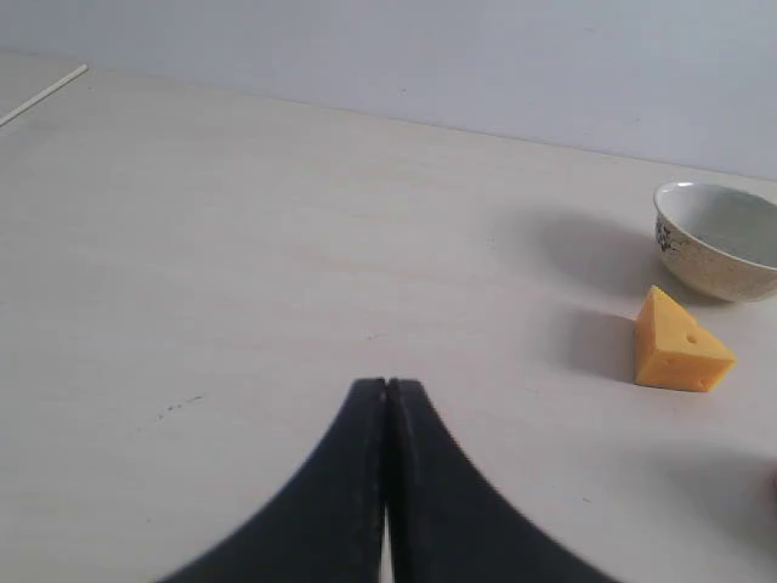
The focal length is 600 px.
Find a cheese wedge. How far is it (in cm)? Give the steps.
Location: (680, 344)
Endpoints: (641, 384), (696, 322)
Apparent size = √((696 − 641)² + (384 − 322)²) = 83 px
Actual size ≈ 5.0 cm
Depth = focal length × actual size ÷ apparent size = 600 × 5.0 ÷ 83 = 36.1 cm
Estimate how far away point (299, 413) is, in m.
0.32
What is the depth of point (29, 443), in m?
0.29
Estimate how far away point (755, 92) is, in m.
0.62
